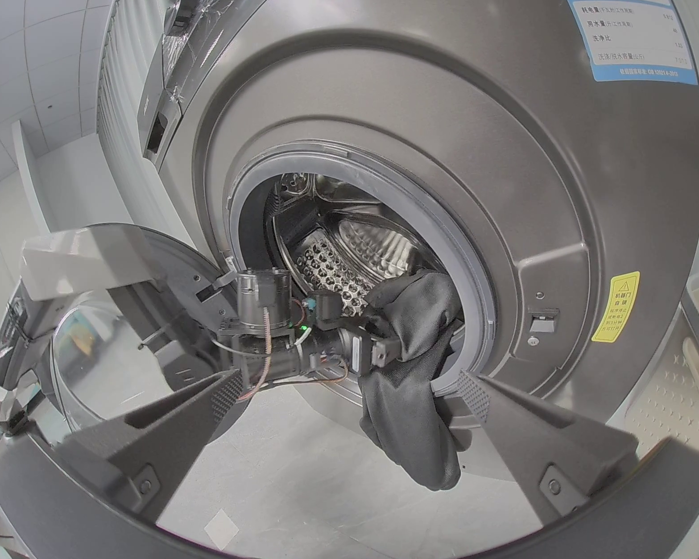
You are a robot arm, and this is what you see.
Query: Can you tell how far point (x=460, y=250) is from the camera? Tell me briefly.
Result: Estimated at 132 mm.
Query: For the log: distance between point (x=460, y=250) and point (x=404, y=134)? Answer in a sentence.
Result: The distance is about 75 mm.
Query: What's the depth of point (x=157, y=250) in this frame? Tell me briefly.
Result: 267 mm or so.
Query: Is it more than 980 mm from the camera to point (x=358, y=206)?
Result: no
